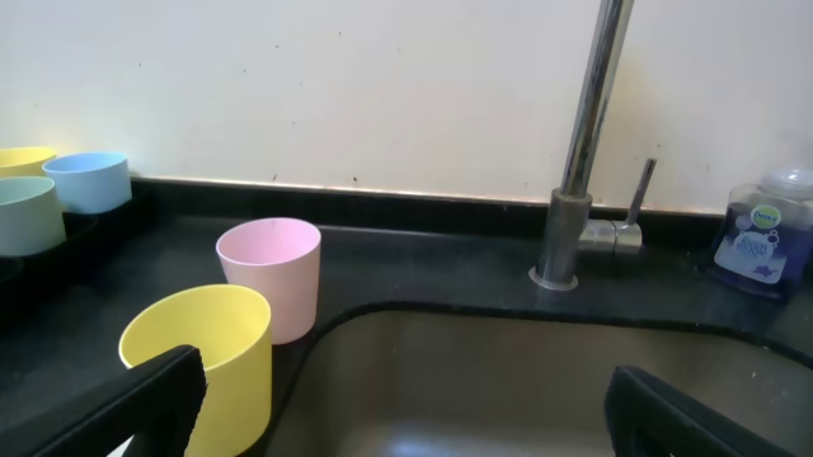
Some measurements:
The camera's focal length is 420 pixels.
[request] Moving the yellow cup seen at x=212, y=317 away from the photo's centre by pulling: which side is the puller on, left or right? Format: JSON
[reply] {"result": "left"}
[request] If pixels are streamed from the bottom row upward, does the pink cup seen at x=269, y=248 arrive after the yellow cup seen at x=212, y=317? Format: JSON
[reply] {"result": "yes"}
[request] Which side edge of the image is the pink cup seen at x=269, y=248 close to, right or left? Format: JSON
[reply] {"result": "left"}
